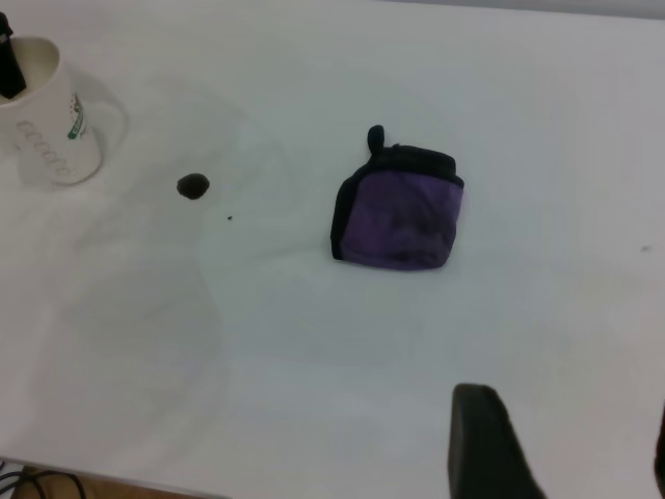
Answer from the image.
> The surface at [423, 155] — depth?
Around 59.1cm
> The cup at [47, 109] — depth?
Around 54.2cm
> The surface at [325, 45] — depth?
Around 71.2cm
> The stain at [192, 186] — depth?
Around 61.3cm
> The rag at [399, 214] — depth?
Around 55.9cm
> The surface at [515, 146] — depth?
Around 61.8cm
